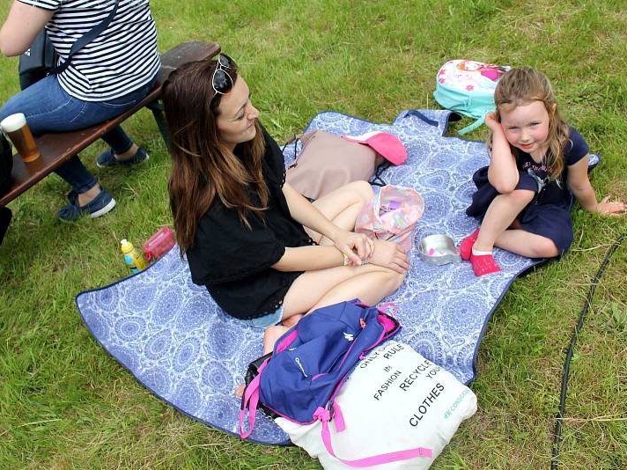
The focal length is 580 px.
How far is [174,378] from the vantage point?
9.48ft

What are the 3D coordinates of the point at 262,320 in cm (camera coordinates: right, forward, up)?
(-25, 287, -43)

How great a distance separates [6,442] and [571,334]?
272 cm

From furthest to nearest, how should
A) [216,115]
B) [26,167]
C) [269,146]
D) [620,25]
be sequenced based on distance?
1. [620,25]
2. [26,167]
3. [269,146]
4. [216,115]

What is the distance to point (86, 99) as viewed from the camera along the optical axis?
11.8 ft

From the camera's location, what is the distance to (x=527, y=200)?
284cm

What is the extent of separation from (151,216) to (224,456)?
185cm

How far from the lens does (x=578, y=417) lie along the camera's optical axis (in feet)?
7.80

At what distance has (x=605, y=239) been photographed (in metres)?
3.00

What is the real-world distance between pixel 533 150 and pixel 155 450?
7.38 feet

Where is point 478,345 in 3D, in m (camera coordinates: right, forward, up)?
(0.76, 2.64, -0.51)

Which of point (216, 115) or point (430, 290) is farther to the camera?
point (430, 290)

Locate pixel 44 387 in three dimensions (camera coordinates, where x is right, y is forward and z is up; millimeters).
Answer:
(-1404, 3005, -797)

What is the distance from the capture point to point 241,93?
230 cm

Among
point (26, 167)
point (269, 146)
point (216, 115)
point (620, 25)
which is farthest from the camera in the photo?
point (620, 25)

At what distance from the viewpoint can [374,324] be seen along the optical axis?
2507 mm

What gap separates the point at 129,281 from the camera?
3.35 meters

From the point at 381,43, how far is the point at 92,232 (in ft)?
9.02

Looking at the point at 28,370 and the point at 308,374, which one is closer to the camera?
the point at 308,374

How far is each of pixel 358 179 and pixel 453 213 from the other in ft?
2.04

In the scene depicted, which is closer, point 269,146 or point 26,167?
point 269,146

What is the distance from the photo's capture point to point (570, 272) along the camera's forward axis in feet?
9.54

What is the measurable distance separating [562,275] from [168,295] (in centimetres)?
211
